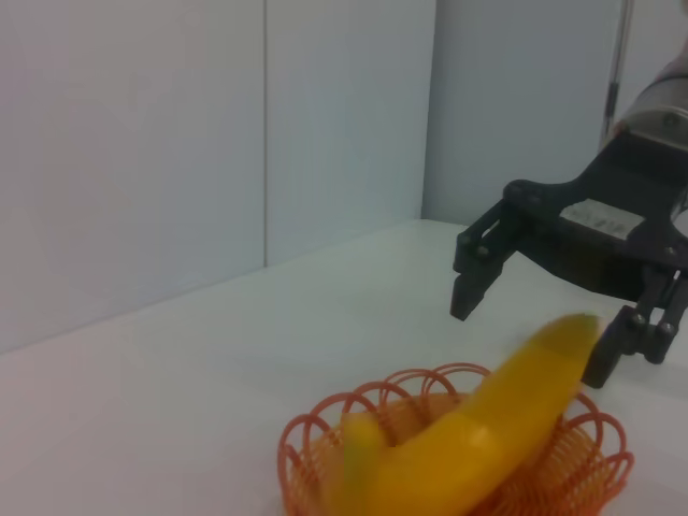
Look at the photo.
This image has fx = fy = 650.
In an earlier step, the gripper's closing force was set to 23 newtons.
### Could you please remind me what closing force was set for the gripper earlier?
23 newtons

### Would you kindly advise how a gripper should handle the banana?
Grip it gently around the middle and lift it slowly so it isn't squashed and doesn't catch on the rim.

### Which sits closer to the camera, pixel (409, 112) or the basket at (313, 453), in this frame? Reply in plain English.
The basket at (313, 453) is closer.

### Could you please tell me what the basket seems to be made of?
Thin woven strands, probably plastic

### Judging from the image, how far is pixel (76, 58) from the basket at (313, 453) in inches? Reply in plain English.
Roughly 13.3 inches.

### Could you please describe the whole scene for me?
A yellow banana rests in an orange-red basket with a looped rim on a white surface. A black robotic gripper reaches in from the right, close to one end of the banana. Plain pale panels stand in the background.

